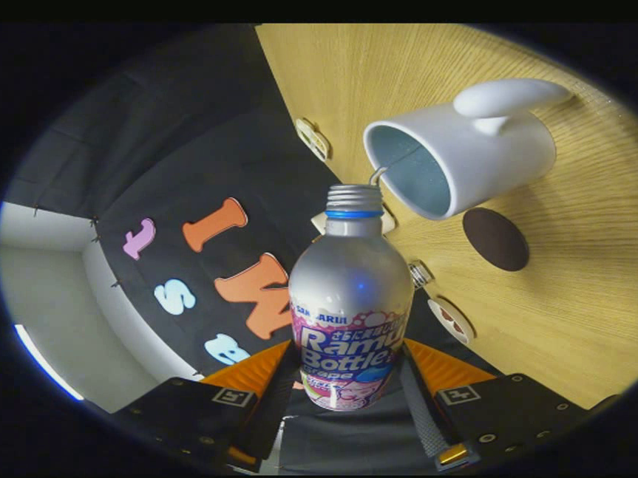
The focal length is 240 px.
The dark round coaster seen at [496, 239] appears at a camera distance of 8.6 in.
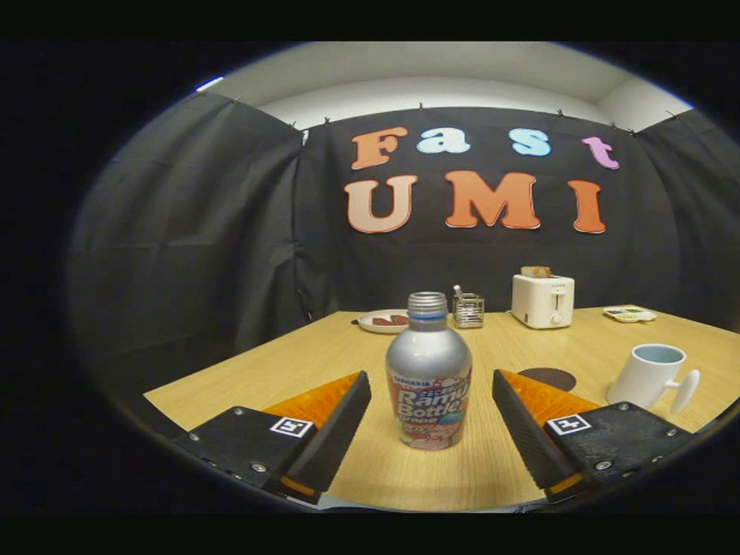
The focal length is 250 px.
Point [536, 451] appears at a camera distance of 2.1 in.
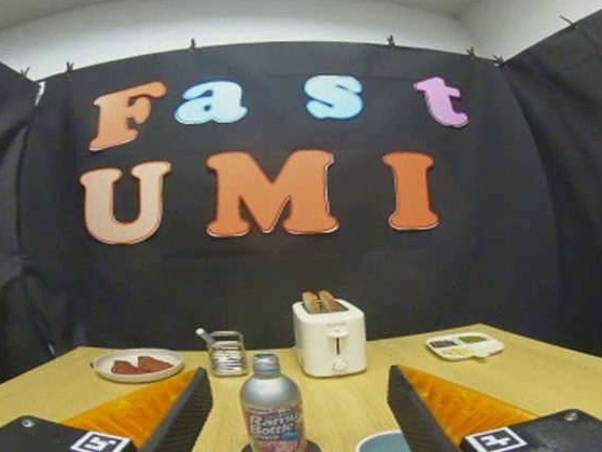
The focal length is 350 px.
The printed label seen at [273, 420] appears at a camera distance of 13.3 in.
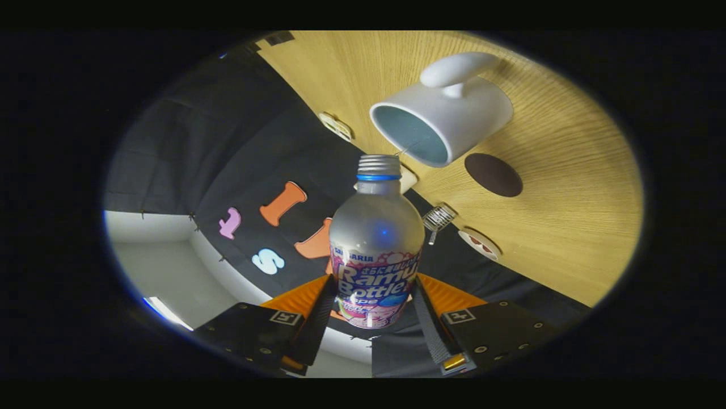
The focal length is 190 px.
The silver bottle seen at [376, 238] appears at a camera distance of 4.0 in.
